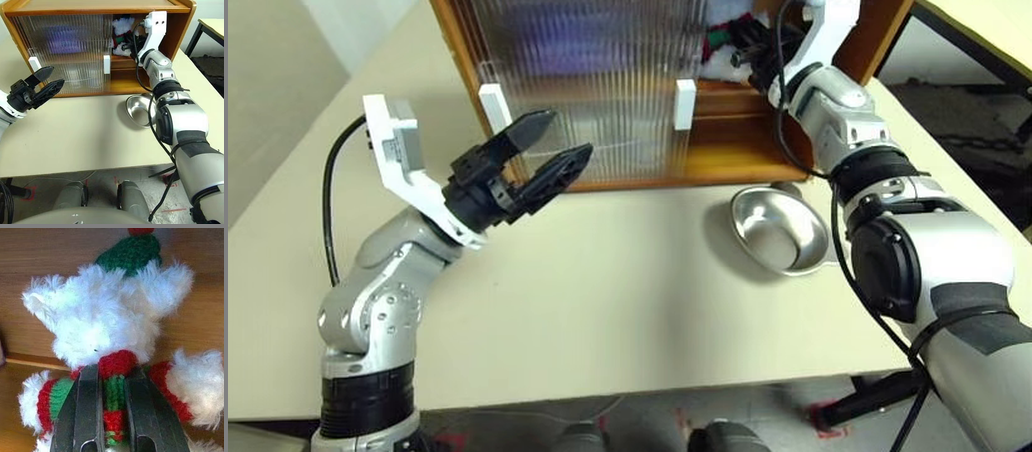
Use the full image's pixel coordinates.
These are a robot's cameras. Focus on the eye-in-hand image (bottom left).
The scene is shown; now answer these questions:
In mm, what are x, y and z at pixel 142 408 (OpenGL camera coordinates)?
(9, -20, -84)

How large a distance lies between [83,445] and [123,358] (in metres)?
0.044

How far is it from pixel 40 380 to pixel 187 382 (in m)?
0.072

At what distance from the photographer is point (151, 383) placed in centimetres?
9.8

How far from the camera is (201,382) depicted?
0.372 feet

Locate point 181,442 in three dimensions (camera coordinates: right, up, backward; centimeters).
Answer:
(1.8, -2.7, -7.5)

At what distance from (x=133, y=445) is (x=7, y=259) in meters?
0.337

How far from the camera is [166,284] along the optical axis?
0.127 m

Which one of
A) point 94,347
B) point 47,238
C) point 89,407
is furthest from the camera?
point 47,238

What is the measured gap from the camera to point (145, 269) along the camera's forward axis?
0.132m

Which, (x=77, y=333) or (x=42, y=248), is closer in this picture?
(x=77, y=333)

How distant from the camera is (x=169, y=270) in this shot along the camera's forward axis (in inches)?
5.18

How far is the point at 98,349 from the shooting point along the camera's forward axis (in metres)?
0.116

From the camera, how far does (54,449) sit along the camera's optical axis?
2.94 inches

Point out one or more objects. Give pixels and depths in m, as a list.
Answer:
- toy (110, 332): 0.115 m

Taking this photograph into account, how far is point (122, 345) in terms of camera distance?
0.375 ft

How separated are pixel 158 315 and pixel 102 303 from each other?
0.027 m

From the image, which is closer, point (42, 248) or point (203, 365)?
point (203, 365)
